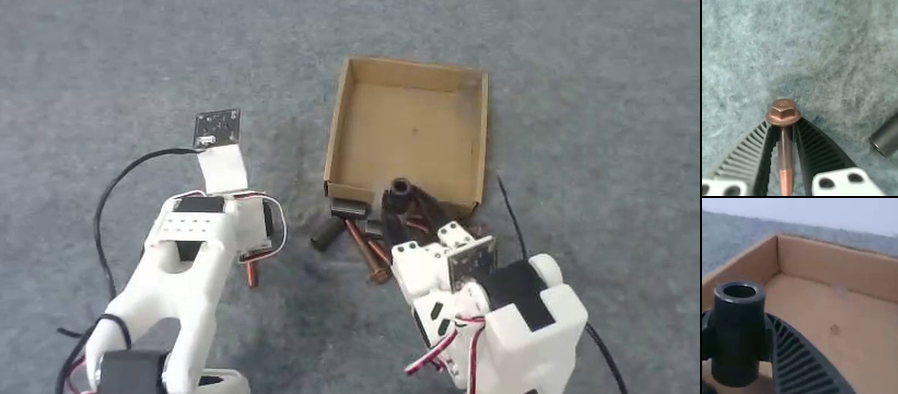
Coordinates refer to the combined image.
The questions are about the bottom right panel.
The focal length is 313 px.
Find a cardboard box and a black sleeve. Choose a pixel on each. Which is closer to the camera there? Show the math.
Cardboard box: at (855, 270), depth ≈ 27.0 cm
Black sleeve: at (737, 342), depth ≈ 10.9 cm
Depths: 10.9 < 27.0
Closer to the camera: black sleeve
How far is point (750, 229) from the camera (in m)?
0.420
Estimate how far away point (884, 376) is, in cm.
19.9
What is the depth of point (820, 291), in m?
0.282
